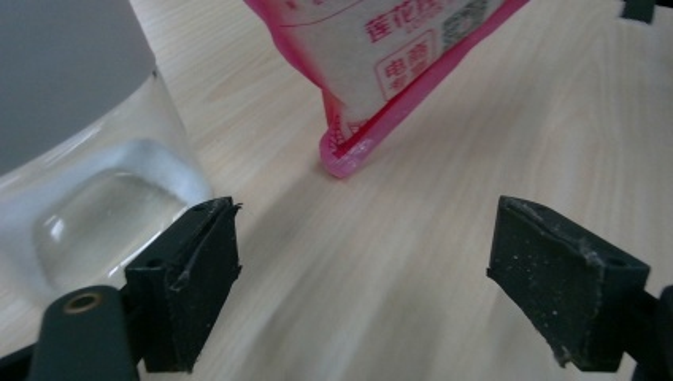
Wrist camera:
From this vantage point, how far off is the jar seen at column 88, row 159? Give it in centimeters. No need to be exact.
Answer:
17 centimeters.
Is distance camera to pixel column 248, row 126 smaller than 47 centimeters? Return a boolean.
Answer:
True
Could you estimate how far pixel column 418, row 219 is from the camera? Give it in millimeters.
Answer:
147 millimeters.
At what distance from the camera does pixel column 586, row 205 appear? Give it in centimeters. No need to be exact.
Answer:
15 centimeters.
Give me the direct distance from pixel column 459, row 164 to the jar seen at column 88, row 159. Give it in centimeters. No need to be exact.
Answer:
19 centimeters.
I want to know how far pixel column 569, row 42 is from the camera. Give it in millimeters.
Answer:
251 millimeters.
